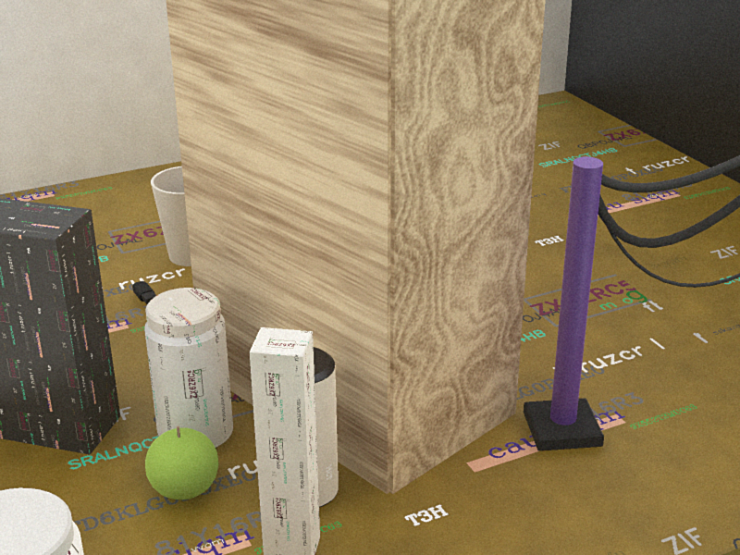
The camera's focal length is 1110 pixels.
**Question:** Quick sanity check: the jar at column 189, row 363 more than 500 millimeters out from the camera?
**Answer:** Yep

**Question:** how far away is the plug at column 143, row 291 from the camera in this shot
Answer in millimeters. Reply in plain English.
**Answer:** In this image, the depth of the plug at column 143, row 291 is roughly 1226 millimeters.

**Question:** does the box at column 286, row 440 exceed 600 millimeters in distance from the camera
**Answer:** Yep

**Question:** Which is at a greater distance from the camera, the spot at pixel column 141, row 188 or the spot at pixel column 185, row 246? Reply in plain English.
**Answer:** When the spot at pixel column 141, row 188 and the spot at pixel column 185, row 246 are compared by camera distance, the farther is the spot at pixel column 141, row 188.

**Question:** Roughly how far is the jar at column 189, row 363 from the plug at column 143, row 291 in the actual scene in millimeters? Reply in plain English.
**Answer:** Measured in 3D, the distance from the jar at column 189, row 363 to the plug at column 143, row 291 is 305 millimeters.

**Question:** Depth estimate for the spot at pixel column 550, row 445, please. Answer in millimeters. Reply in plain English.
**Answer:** The depth of the spot at pixel column 550, row 445 is 993 millimeters.

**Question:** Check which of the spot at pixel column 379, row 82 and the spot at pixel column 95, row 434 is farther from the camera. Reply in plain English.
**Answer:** In terms of distance to the camera, between the spot at pixel column 379, row 82 and the spot at pixel column 95, row 434 the larger belongs to the spot at pixel column 95, row 434.

